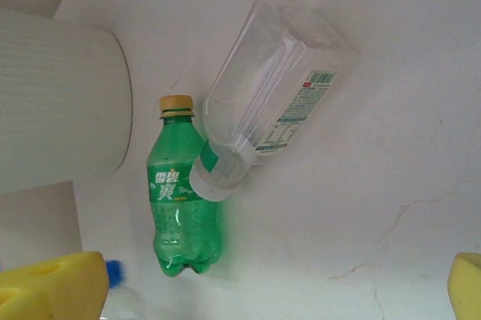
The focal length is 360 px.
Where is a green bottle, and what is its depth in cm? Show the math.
Location: (187, 238)
Edges: (168, 96), (190, 267)
Apparent size = sqrt((190 - 168)^2 + (267 - 96)^2) = 172 px
Physical size: about 15.4 cm
Distance = focal length * physical size / apparent size = 360 * 15.4 / 172 = 32.2 cm
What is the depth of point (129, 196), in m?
0.51
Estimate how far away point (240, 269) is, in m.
0.33
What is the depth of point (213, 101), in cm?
24.4
